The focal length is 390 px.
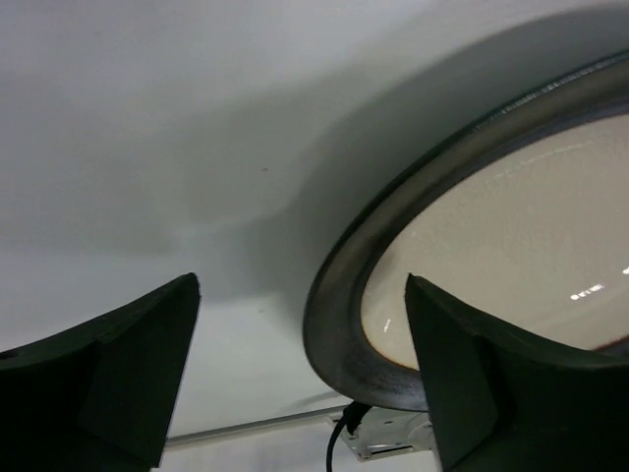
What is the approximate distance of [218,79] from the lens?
10.7 cm

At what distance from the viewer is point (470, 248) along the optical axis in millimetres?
160

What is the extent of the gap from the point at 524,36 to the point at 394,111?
0.040 meters

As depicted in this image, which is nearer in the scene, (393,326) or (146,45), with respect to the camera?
(146,45)

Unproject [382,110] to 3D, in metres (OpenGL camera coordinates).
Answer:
(0.020, 0.039, -0.118)

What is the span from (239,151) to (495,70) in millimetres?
81

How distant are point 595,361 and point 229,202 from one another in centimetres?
11.3

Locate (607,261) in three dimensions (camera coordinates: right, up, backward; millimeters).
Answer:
(136, -12, -179)

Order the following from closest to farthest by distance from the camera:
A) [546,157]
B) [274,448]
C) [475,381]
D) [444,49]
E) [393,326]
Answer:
[475,381] → [444,49] → [546,157] → [393,326] → [274,448]

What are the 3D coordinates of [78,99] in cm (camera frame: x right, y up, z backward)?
(-6.7, 3.8, -10.7)

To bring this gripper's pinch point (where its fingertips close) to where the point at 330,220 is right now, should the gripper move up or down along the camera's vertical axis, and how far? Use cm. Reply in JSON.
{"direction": "up", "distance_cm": 2.5}

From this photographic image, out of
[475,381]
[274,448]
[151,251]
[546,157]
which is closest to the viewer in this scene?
[475,381]

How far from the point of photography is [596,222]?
0.159 m

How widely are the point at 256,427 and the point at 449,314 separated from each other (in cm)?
24.4

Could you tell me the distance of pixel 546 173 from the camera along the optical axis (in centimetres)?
13.6

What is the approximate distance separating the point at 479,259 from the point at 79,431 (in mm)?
151

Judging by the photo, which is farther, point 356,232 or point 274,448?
point 274,448

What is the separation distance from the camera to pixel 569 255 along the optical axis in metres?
0.173

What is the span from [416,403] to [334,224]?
139 millimetres

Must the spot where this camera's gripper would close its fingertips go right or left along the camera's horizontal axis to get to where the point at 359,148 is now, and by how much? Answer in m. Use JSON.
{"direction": "right", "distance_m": 0.020}

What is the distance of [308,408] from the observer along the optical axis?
27.8 centimetres

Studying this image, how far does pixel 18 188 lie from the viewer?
0.412 ft

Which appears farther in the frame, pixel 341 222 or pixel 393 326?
pixel 393 326

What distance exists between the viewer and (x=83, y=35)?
0.096m

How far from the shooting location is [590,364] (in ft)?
0.201

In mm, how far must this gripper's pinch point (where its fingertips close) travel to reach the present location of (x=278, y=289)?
31

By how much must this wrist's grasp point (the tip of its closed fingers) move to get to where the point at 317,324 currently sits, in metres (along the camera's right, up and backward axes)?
(0.007, -0.015, 0.000)
